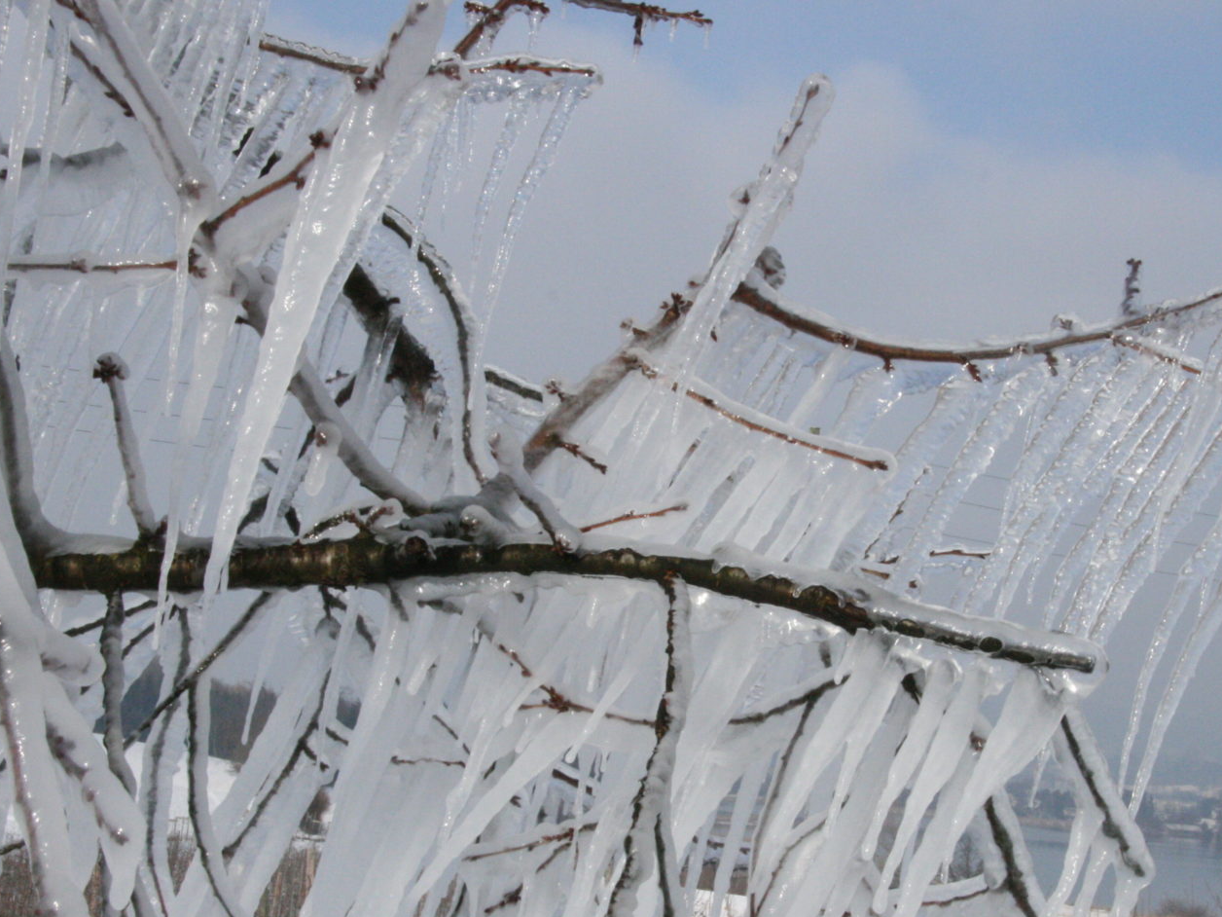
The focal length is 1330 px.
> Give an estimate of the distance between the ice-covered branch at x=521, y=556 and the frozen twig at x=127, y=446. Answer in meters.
0.347 m.
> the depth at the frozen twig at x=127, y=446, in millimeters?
1053 mm.
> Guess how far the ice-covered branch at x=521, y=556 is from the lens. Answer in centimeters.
97.2 cm.
